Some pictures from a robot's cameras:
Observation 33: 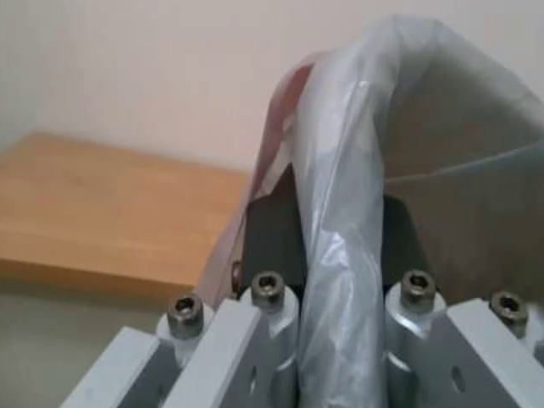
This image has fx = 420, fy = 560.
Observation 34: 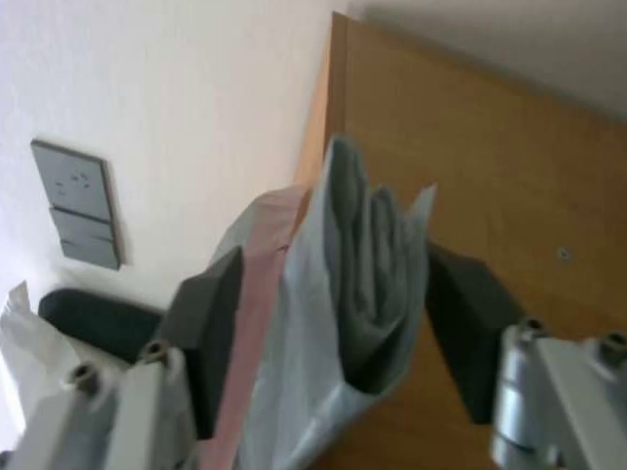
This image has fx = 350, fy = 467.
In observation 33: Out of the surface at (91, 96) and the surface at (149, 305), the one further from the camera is the surface at (91, 96).
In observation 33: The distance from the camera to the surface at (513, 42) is 715 mm.
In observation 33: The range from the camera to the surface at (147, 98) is 631 mm.
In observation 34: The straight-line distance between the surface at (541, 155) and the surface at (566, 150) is 34 mm.
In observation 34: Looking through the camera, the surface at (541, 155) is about 279 mm away.
